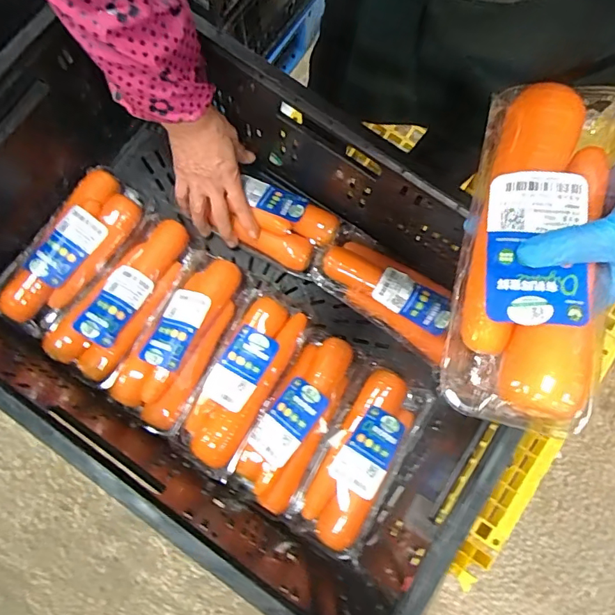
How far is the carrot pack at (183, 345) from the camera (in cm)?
58.8
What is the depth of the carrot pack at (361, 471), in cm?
58.1
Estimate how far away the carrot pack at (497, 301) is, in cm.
31.3
